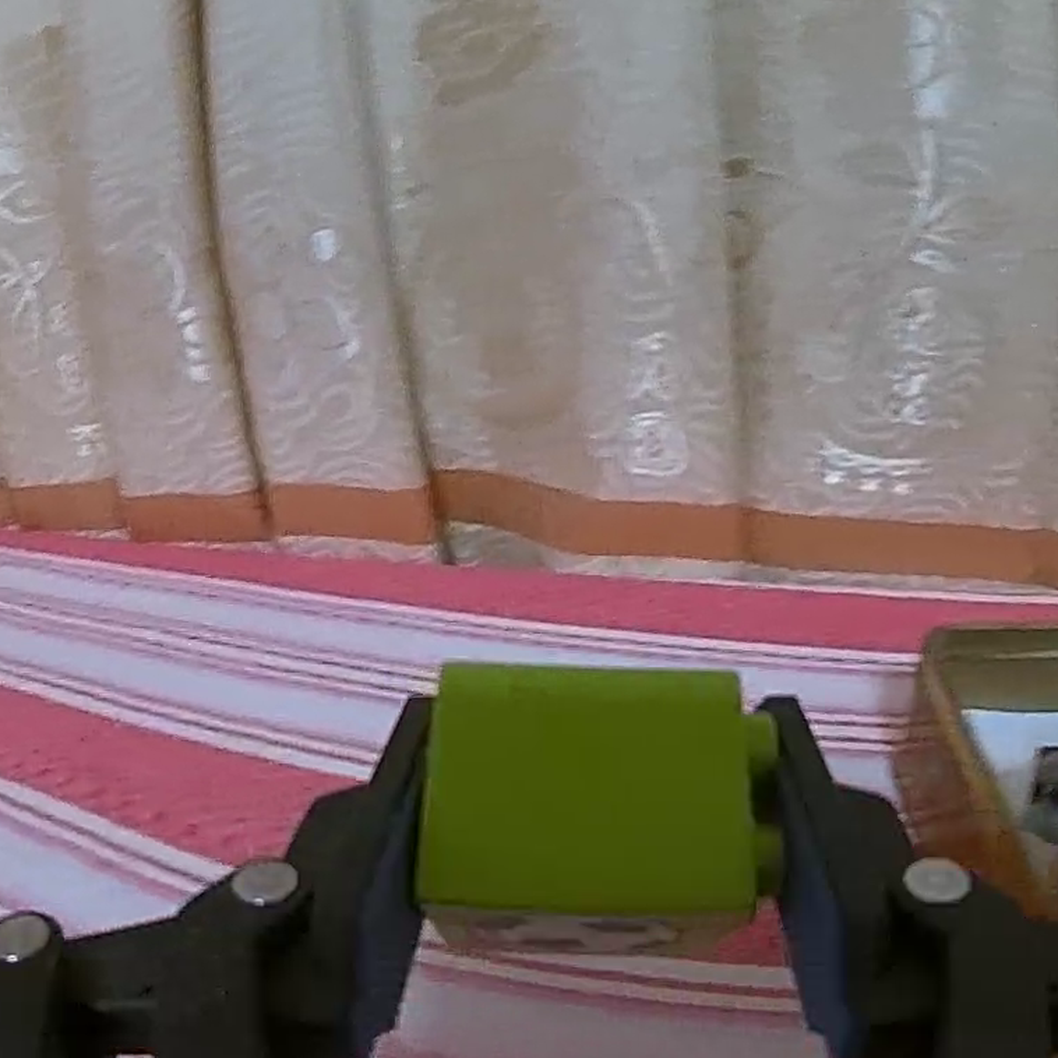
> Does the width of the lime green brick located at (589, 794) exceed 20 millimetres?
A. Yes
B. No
A.
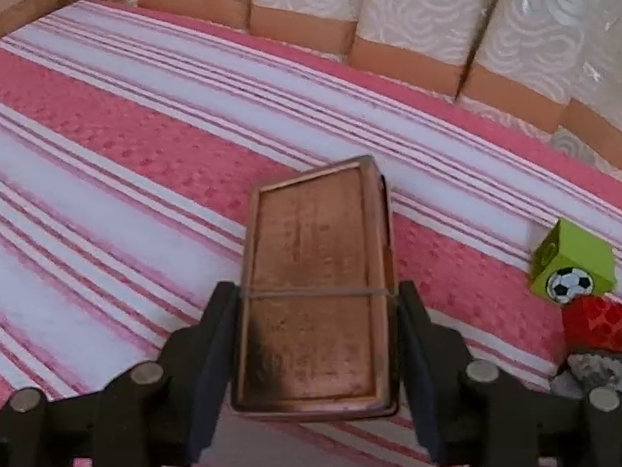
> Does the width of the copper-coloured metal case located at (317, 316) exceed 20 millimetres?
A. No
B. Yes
B.
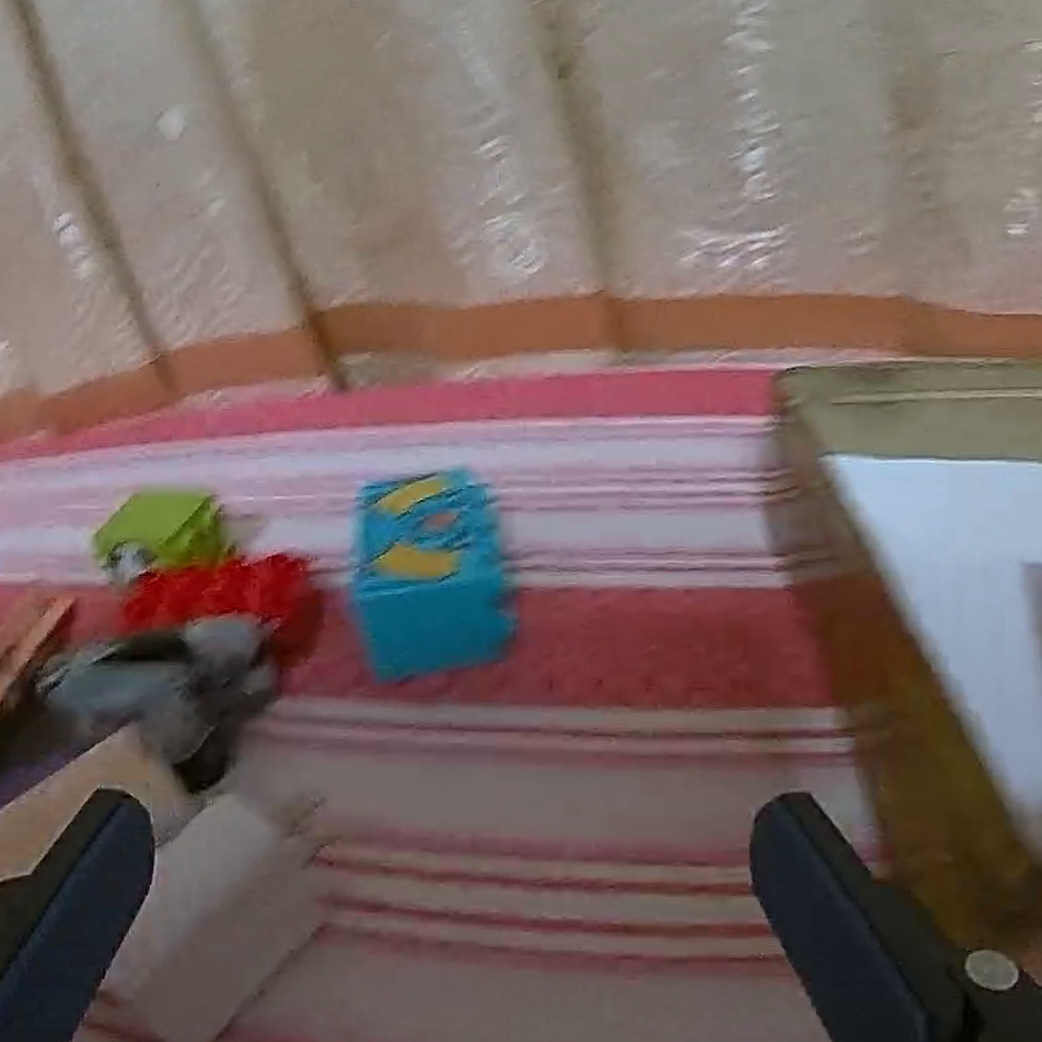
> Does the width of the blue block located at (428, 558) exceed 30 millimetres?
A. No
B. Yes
B.
